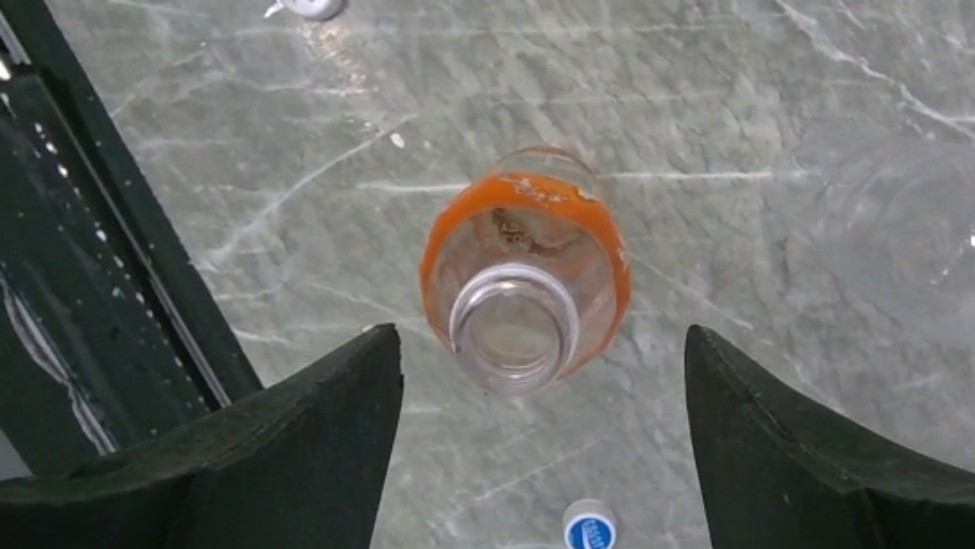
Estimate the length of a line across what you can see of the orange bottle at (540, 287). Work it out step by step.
Real span ≈ 6.1 cm
Endpoints: (465, 190), (594, 356)
Span in pixels = √((594 − 465)² + (356 − 190)²) = 210 px
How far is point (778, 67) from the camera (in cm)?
35.7
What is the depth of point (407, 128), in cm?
36.6
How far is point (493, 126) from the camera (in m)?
0.365
